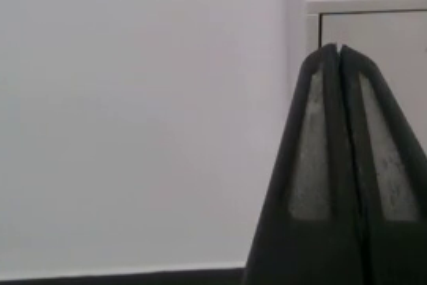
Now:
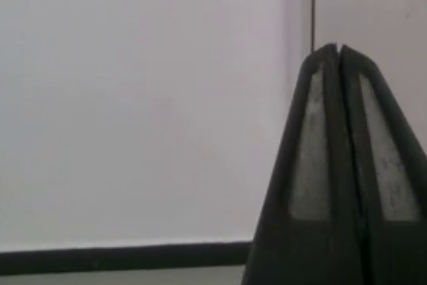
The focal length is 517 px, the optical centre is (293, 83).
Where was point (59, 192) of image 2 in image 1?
[46, 220]
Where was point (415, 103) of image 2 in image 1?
out of view
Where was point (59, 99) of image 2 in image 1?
[44, 125]
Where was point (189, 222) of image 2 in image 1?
[186, 249]
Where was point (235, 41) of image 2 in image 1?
[232, 63]
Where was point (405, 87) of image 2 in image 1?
[423, 128]
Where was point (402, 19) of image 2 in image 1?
[421, 55]
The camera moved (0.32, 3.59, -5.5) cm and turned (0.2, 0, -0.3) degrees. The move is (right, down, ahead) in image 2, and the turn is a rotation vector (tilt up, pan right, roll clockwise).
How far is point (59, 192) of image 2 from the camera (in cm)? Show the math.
Match in image 1: (46, 220)
Lens distortion: small
Without the rotation = (46, 220) rotated by (-0.2, 0, 0.3) degrees = (45, 221)
Shift in y = 221 - 192 = 29 px
Pixels from centre = 221 - 83 = 138 px
Depth = (focal length * move down - pixels from centre * move ahead) / shift = (517 * 3.59 - 138 * (-5.5)) / 29 = (1856.03 - (-759)) / 29 = 2615.03 / 29 = 90.2 cm
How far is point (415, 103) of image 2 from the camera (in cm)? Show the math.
Match in image 1: out of view, so can't triangulate
Estimated depth ≈ 50.3 cm
